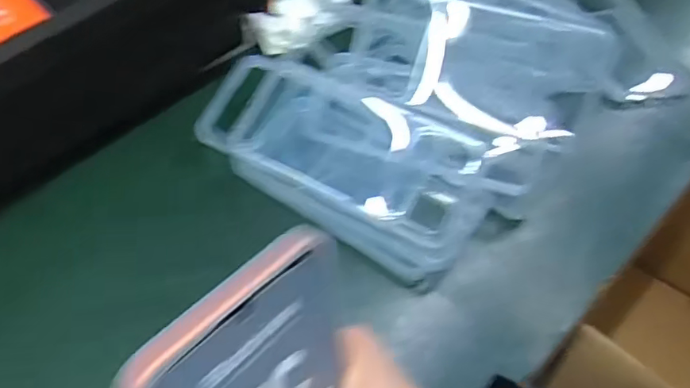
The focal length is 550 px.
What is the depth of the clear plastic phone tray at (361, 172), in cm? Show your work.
Endpoints: (228, 74), (474, 231)
Physical size ≈ 21.0 cm
Size in pixels = sqrt((474 - 228)^2 + (231 - 74)^2) = 292 px
Distance from the camera = focal length * physical size / size in pixels = 550 * 21.0 / 292 = 39.6 cm
